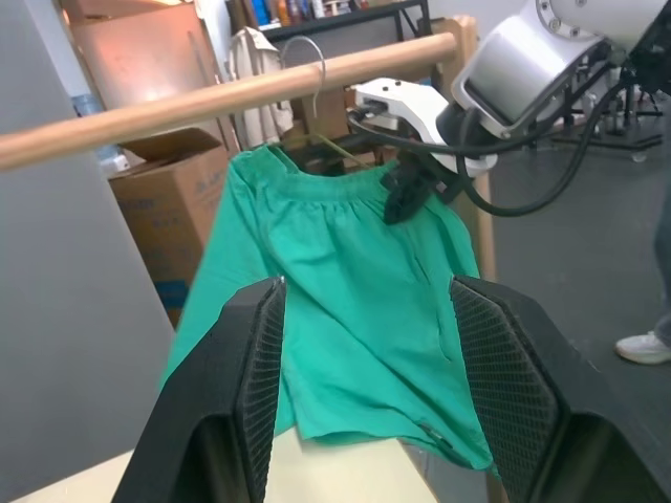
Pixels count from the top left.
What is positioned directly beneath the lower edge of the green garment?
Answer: A pale, light-coloured flat surface is beneath the lower edge of the green garment.
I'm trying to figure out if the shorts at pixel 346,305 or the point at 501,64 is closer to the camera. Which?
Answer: the point at 501,64
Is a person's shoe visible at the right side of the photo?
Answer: Yes, a person's shoe is visible at the right side of the photo.
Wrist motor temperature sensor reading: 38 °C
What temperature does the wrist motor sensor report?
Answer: 38 °C
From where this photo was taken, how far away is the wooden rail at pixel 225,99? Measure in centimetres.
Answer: ~35.5 cm
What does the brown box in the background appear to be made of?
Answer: Cardboard
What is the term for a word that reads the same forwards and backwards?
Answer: A palindrome
